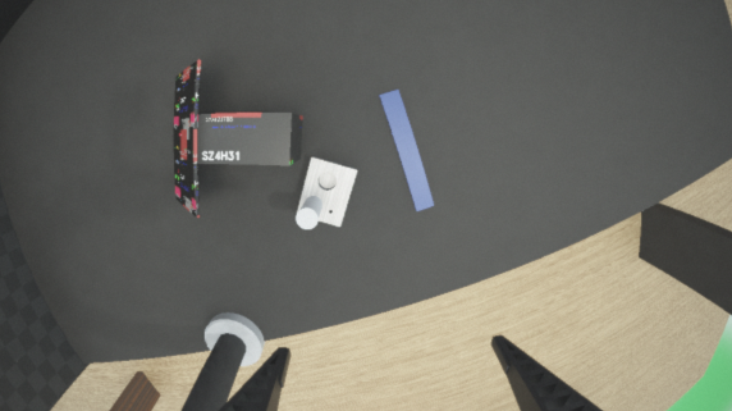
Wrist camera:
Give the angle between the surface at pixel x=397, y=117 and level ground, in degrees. 0°
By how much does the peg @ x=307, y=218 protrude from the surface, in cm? 6 centimetres
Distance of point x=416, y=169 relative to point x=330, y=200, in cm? 11 centimetres
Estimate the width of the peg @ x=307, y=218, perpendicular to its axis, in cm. 2 centimetres
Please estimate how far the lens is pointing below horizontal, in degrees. 76°
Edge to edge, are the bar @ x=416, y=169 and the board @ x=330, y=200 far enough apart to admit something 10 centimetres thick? no
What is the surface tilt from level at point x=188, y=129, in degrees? 45°
